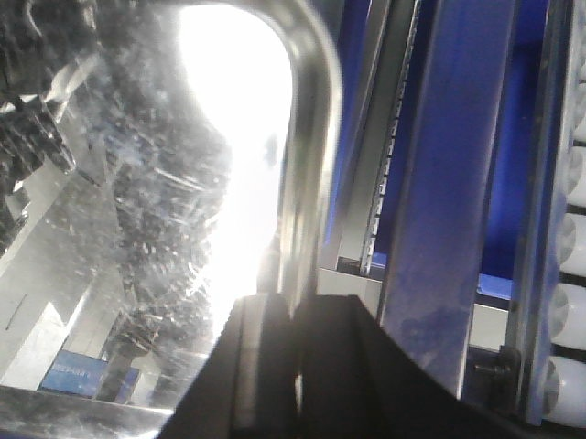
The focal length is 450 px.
### Camera-to-surface at (265, 193) range (millimeters)? Roughly is fine. Digits only.
152

### From the viewpoint of this shot, is the surface at (63, 187) under 400 millimeters away? Return a boolean.
True

### Find the real distance, not the image one, between the surface at (63, 187) and the surface at (302, 319). Report lengths in millimeters. Roughly is fine. Digits only.
109

### What's the z-distance of the surface at (257, 66) from the camera (millimeters)? Roughly is fine. Digits only.
144

### How far back from the lens is the surface at (76, 61) (millimeters)? Roughly is fine. Digits only.
146

### camera-to-surface at (60, 158) minus camera-to-surface at (302, 319) (millimeters)? Roughly is fine. Digits only.
57

### What is the distance between the surface at (76, 61) and the surface at (265, 193), measured point to point (millimeters)? Roughly is fine. Digits only.
73

